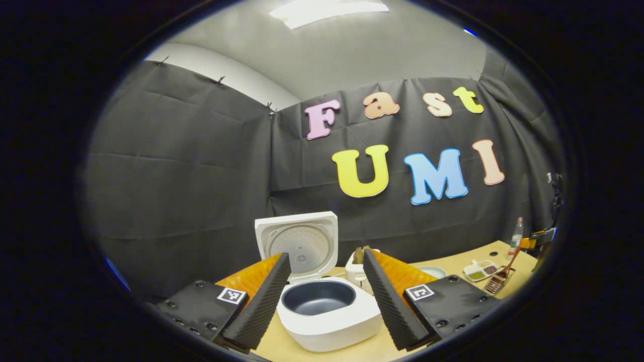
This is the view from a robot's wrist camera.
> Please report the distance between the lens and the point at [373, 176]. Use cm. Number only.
93.2
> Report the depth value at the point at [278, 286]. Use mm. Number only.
98
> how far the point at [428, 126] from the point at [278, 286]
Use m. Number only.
1.093
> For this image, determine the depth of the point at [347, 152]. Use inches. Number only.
40.4
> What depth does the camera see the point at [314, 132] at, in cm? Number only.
119.0
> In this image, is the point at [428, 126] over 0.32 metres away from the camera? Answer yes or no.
Yes
